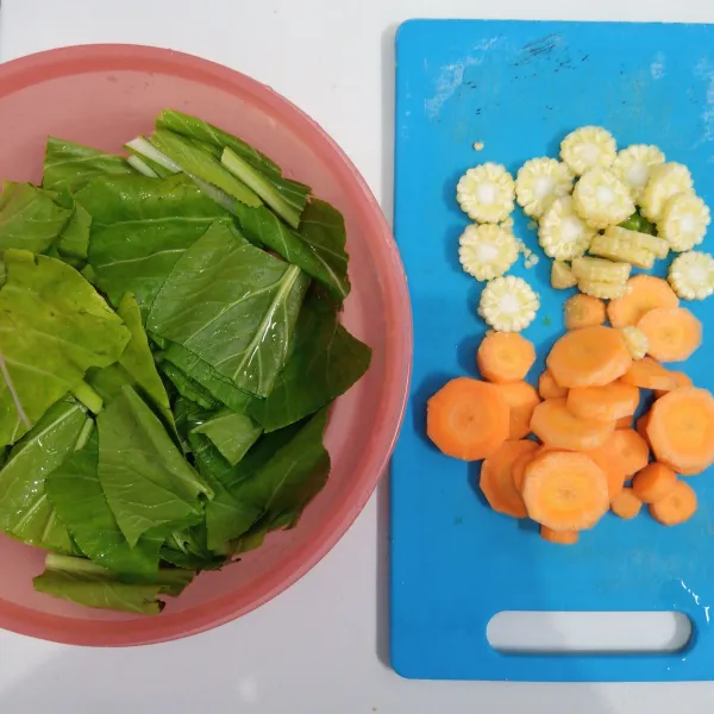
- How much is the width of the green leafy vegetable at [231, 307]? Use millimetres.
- 58 mm
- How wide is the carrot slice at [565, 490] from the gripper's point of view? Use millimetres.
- 36 mm
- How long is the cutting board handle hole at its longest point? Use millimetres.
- 89 mm
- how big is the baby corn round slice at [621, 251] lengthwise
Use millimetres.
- 27 mm
